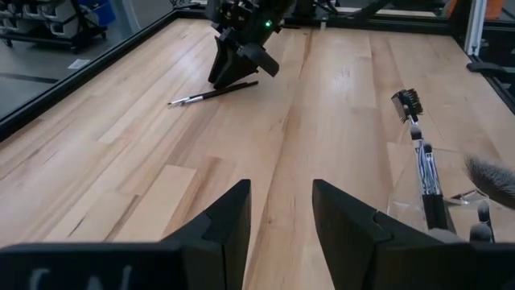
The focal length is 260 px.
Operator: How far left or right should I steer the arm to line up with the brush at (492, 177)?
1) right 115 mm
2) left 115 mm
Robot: 1)
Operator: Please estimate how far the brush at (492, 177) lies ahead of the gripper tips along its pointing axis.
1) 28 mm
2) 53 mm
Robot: 1)
